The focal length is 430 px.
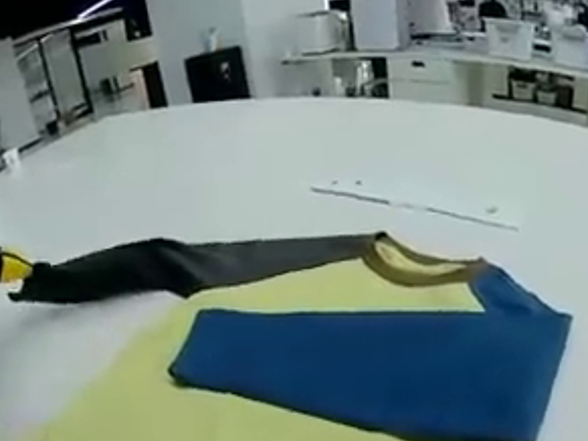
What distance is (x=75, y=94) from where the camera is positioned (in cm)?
573.2

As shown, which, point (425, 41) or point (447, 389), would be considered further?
point (425, 41)

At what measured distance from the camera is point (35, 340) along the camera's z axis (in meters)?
0.409

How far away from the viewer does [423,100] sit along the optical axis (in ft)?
7.487

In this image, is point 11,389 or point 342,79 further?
point 342,79

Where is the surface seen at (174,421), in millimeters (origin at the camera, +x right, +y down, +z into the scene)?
(-92, 147, 285)

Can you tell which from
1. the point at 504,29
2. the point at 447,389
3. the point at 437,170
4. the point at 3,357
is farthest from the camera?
the point at 504,29

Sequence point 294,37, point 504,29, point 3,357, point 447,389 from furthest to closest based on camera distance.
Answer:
point 294,37 > point 504,29 > point 3,357 > point 447,389

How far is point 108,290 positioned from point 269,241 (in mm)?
198

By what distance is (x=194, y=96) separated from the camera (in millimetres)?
2829

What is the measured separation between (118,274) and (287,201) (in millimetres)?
261

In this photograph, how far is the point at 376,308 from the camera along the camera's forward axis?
36.3 centimetres

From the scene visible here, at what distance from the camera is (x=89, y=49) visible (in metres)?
5.631

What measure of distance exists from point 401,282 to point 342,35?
98.25 inches

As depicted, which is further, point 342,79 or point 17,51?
point 17,51

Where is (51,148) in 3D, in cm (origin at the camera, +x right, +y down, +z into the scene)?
(-100.8, -35.0, 157.6)

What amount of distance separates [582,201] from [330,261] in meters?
0.390

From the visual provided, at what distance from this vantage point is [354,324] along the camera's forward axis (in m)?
0.345

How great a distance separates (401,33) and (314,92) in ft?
3.173

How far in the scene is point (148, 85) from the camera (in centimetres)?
338.1

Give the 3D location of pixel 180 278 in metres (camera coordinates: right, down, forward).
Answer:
(-0.123, 0.059, 0.447)

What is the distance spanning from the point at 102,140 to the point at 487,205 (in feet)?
4.205

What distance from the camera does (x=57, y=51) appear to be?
5.403 m
